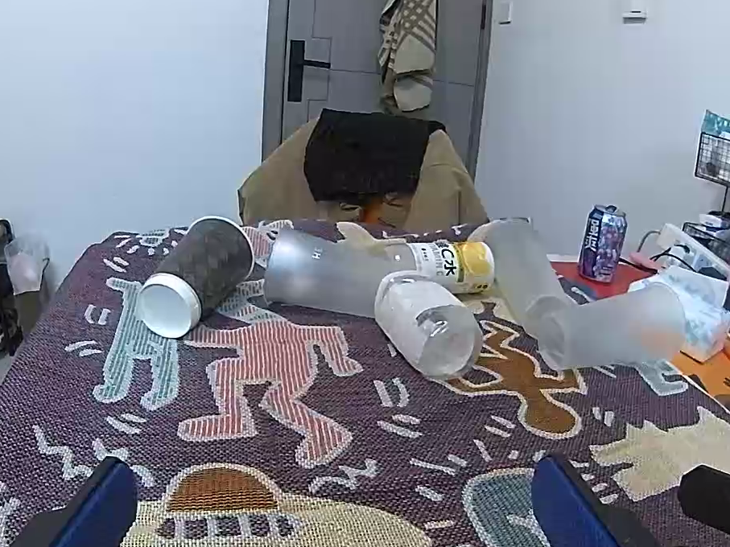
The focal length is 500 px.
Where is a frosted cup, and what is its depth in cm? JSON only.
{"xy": [312, 272], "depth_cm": 50.0}
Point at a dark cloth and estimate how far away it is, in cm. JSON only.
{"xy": [356, 155], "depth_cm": 113.3}
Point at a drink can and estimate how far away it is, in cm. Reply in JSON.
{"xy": [607, 224], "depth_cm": 65.2}
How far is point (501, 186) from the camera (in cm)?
181.9
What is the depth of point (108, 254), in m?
0.570
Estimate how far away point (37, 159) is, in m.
1.591
